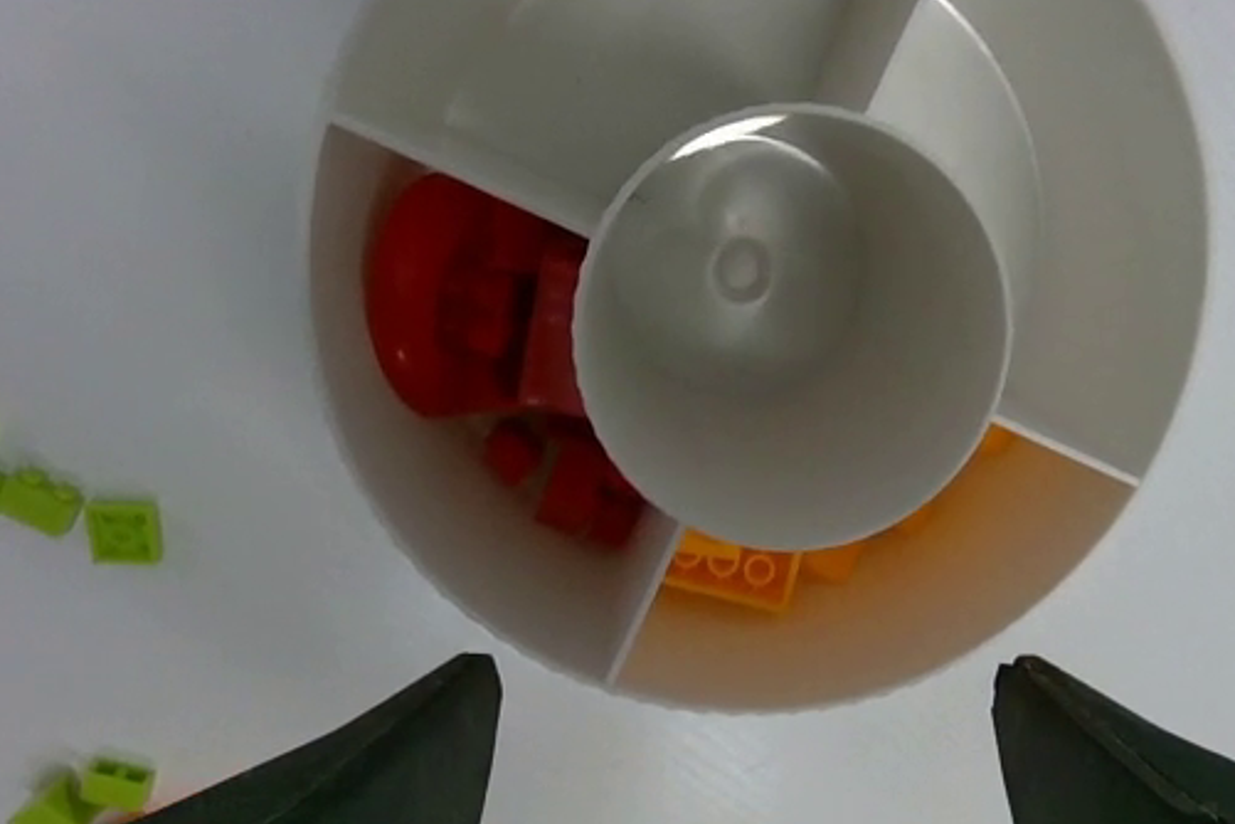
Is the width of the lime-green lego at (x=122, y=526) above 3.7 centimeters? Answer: No.
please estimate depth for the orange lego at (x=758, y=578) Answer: About 20.7 centimeters.
